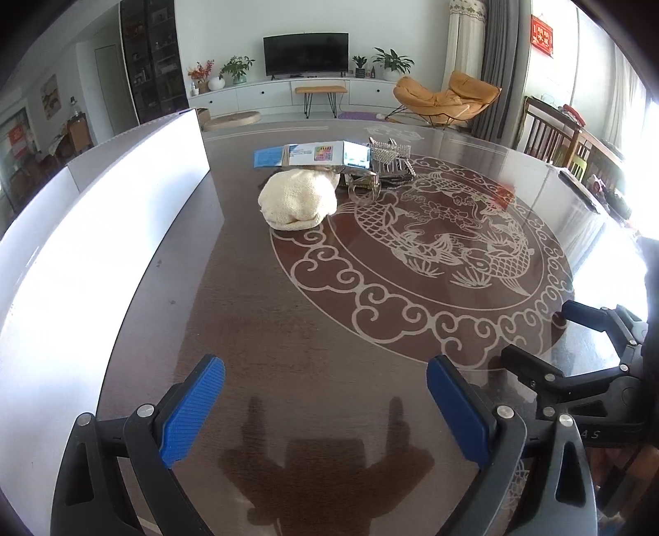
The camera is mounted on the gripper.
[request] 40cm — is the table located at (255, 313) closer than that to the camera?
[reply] yes
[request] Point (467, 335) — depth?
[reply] around 15.3cm
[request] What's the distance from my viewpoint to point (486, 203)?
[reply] around 25.7cm
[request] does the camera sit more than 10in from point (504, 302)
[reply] no
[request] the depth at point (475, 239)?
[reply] around 21.4cm
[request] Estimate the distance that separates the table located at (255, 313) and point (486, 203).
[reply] around 29.2cm
